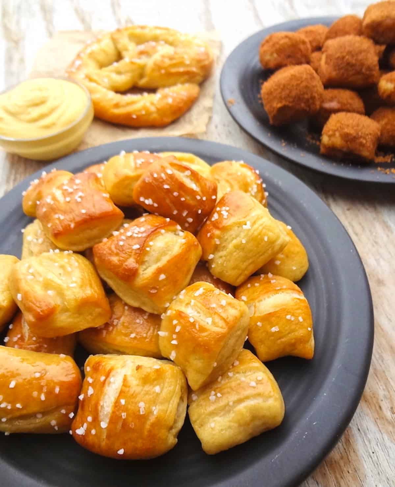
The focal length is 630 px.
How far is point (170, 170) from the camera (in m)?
0.417
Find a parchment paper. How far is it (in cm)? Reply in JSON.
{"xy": [111, 131], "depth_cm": 57.1}
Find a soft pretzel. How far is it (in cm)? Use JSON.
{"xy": [143, 72], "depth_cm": 59.4}
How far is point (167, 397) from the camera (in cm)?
37.7
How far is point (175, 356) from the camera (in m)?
0.387
